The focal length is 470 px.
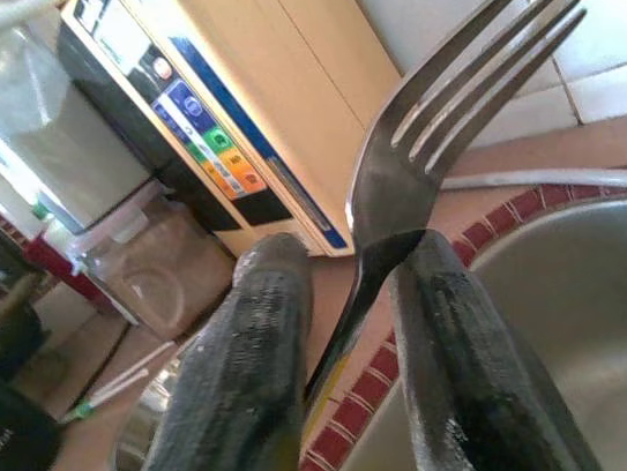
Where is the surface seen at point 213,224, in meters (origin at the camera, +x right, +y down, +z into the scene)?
(-0.107, -0.012, 0.489)

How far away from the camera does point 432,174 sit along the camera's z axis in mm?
98

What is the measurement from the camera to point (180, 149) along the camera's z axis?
15.77 inches

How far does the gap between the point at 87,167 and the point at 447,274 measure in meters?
0.468

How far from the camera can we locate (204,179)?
41.4 cm

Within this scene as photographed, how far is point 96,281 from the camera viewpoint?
48.6cm

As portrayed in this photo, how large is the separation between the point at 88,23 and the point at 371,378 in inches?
13.00

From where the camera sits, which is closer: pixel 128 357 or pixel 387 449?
pixel 387 449

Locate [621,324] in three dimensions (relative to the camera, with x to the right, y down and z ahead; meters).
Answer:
(0.218, 0.063, 0.316)

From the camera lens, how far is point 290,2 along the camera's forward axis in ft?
1.064

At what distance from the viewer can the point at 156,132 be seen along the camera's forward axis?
413 millimetres

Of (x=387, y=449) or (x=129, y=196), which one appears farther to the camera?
(x=129, y=196)

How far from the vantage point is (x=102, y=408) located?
19.63 inches

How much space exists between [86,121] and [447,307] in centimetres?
49.1

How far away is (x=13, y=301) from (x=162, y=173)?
301 millimetres

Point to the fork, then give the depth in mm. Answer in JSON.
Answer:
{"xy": [417, 182], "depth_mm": 96}

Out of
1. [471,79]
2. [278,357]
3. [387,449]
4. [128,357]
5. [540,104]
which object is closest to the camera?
[278,357]

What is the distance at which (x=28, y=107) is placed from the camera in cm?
45.3
